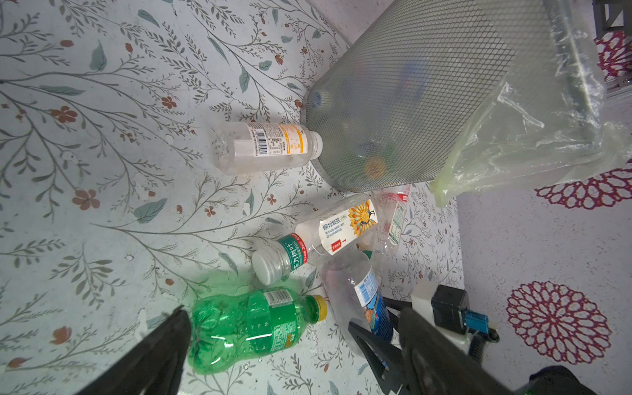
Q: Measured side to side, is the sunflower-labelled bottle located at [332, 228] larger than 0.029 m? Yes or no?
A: yes
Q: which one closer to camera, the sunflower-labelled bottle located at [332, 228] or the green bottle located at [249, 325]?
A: the green bottle
